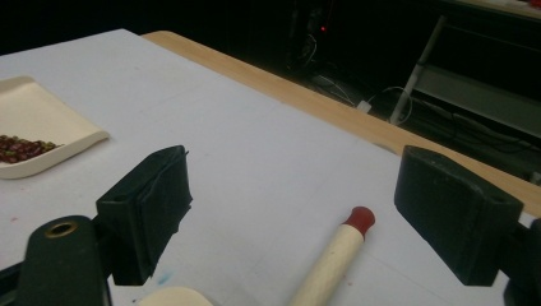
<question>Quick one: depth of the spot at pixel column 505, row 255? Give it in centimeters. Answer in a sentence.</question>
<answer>From the viewpoint of this photo, the spot at pixel column 505, row 255 is 6.6 cm away.</answer>
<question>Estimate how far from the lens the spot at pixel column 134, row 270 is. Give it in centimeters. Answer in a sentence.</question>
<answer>Along the camera's viewing axis, the spot at pixel column 134, row 270 is 6.9 cm out.</answer>
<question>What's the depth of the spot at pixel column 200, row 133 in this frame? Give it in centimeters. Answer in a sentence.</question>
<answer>The spot at pixel column 200, row 133 sits 33.3 cm from the camera.</answer>
